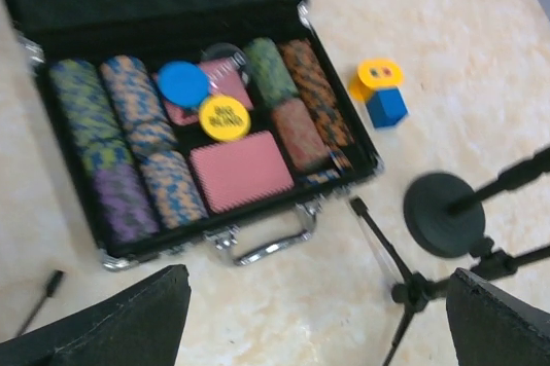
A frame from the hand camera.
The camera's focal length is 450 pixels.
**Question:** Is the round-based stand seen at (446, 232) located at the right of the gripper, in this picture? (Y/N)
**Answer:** Y.

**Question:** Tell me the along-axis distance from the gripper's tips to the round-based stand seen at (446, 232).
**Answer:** 0.245 m.

